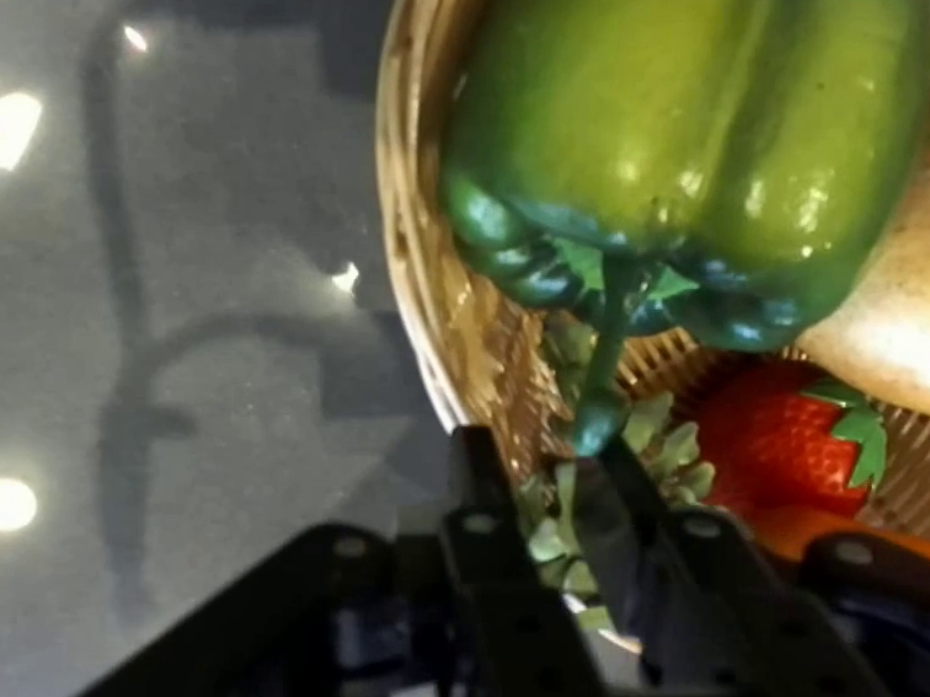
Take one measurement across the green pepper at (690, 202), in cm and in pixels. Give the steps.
Physical span ~ 7.4 cm
Endpoints: (444, 202), (896, 202)
Span in the image = 896 - 444 = 452 px
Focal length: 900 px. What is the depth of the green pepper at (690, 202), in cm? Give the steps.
Distance = focal length * physical span / span in the image = 900 * 7.4 / 452 = 14.7 cm
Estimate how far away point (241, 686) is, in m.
0.093
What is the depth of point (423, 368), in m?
0.179
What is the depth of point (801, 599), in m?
0.103
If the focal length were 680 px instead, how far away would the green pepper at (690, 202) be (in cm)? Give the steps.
Distance = focal length * physical span / span in the image = 680 * 7.4 / 452 = 11.1 cm
